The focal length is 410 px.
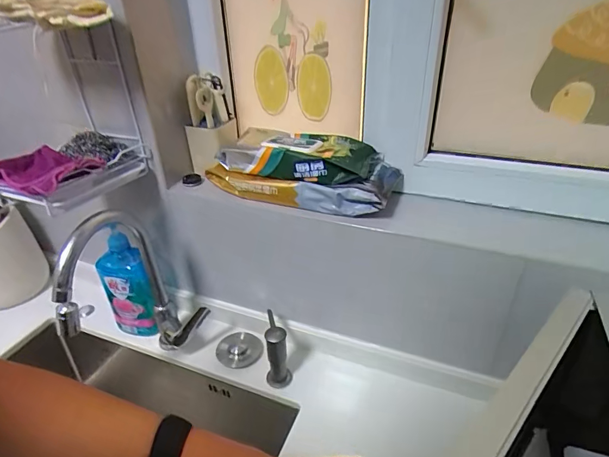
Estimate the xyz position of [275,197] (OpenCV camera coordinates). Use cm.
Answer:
(-4.8, -5.1, 68.0)

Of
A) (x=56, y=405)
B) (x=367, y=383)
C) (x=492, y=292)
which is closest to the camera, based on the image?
(x=56, y=405)

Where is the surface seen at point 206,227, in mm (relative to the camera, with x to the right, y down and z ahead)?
(-191, -2, 795)

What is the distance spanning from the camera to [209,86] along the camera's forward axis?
28.86 inches

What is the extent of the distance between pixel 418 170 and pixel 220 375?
0.513m

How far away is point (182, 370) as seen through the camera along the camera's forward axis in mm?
790

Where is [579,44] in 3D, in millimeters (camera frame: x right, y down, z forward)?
(347, -232, 515)

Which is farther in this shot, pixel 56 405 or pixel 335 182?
pixel 335 182

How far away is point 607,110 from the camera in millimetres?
568

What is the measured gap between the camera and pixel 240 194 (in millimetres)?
707

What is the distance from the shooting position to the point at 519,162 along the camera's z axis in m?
0.621

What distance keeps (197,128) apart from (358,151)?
297 millimetres

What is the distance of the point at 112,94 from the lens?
674 millimetres

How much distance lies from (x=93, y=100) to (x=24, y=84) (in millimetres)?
235

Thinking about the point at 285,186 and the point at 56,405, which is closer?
the point at 56,405

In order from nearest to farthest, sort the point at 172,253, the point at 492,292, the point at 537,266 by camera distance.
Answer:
1. the point at 537,266
2. the point at 492,292
3. the point at 172,253

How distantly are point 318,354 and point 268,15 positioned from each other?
24.26 inches

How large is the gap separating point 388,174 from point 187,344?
510 millimetres

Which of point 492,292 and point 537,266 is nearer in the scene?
point 537,266

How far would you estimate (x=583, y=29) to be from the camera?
523 millimetres

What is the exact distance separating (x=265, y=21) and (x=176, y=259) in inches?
19.23

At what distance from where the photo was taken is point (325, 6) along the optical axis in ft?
1.777

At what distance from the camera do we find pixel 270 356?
2.320 feet
